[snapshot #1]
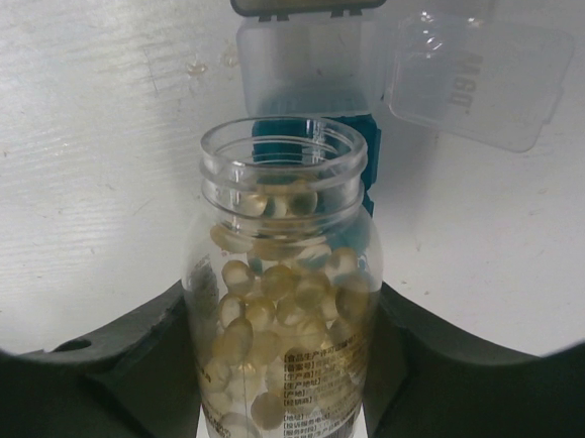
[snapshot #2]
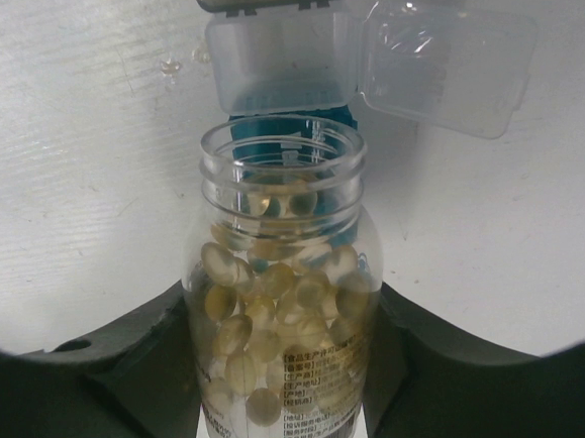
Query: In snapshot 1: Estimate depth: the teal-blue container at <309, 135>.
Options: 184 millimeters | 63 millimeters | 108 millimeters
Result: 108 millimeters
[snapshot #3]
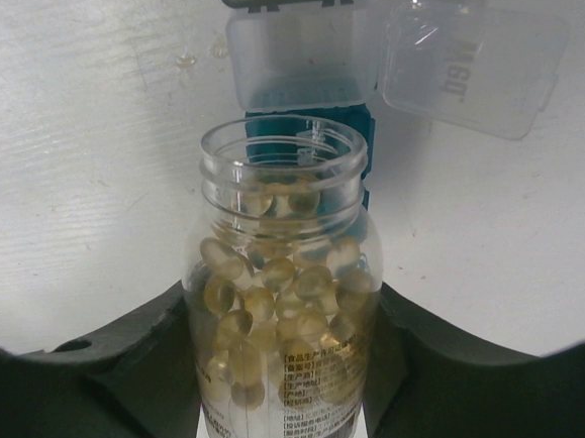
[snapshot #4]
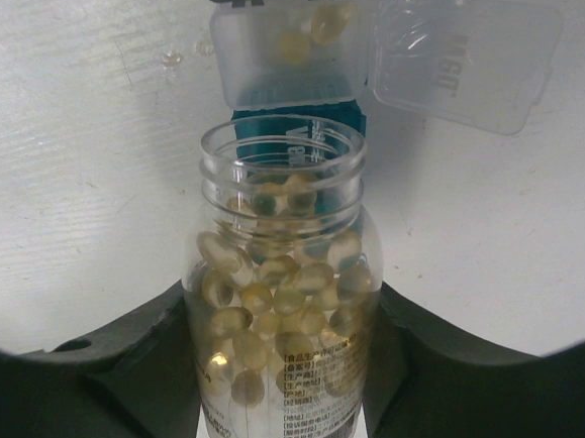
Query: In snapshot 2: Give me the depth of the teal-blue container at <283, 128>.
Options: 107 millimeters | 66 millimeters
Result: 107 millimeters
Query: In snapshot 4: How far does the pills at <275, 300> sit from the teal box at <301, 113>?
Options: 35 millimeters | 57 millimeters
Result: 57 millimeters
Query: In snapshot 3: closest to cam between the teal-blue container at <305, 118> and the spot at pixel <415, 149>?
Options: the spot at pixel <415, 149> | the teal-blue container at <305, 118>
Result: the teal-blue container at <305, 118>
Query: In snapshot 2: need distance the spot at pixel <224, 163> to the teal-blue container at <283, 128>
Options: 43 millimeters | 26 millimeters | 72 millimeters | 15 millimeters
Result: 26 millimeters
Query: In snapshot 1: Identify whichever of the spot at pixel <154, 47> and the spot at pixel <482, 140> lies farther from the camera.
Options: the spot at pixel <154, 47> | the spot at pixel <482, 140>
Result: the spot at pixel <482, 140>
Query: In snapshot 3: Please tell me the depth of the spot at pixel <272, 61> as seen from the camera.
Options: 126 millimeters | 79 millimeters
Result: 126 millimeters
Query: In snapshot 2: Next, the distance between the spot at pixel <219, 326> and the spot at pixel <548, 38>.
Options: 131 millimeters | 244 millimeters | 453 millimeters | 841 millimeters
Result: 131 millimeters
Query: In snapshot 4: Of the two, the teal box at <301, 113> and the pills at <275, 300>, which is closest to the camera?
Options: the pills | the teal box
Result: the pills
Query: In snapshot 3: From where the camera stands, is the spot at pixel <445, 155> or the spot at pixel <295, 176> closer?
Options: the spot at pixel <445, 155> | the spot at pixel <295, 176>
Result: the spot at pixel <295, 176>
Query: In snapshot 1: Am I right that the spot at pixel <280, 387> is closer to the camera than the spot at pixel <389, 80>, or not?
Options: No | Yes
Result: Yes
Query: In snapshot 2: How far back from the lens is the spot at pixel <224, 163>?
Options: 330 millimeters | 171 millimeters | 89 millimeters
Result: 89 millimeters
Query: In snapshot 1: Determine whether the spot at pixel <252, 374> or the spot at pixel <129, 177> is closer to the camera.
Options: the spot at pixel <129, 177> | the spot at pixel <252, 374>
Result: the spot at pixel <252, 374>
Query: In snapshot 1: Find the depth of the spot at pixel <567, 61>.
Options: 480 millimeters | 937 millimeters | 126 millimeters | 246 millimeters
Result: 126 millimeters
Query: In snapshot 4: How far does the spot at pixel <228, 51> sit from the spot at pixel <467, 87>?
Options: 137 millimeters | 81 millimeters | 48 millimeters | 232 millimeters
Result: 81 millimeters
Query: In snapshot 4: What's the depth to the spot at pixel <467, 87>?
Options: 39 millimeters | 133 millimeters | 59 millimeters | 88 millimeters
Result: 133 millimeters
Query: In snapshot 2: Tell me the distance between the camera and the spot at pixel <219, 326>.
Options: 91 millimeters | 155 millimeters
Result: 91 millimeters
